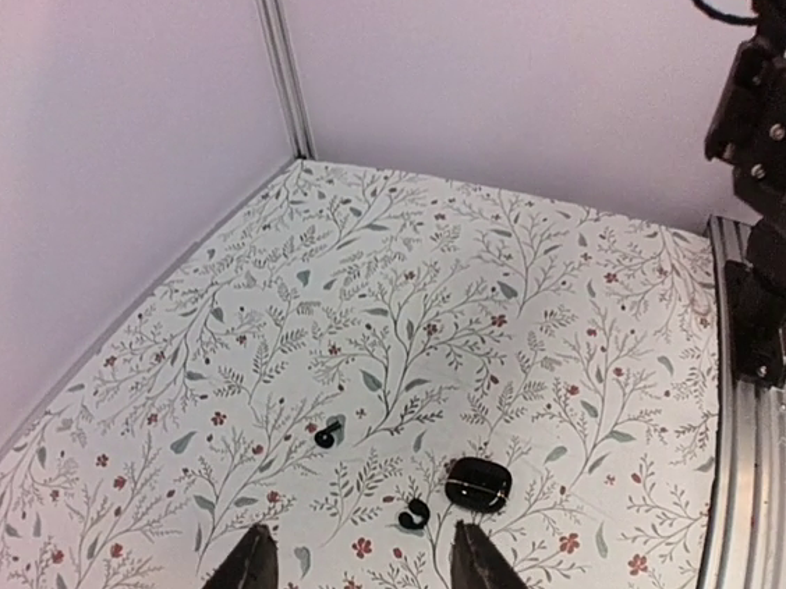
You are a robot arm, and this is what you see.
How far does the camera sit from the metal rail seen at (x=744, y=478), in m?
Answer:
0.320
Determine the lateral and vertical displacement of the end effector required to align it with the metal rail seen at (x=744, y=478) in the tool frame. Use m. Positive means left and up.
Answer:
[-0.350, -0.196]
